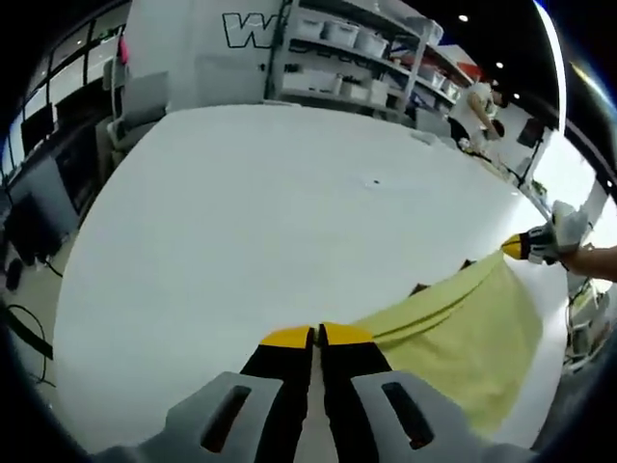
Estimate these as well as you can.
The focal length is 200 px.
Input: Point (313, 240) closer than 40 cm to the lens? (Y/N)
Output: Y
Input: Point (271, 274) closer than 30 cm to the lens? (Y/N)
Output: Y
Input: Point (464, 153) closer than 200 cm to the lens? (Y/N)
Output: Y
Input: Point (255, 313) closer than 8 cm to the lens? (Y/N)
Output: N
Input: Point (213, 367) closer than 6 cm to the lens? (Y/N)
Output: N
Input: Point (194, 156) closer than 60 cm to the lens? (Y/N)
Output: Y
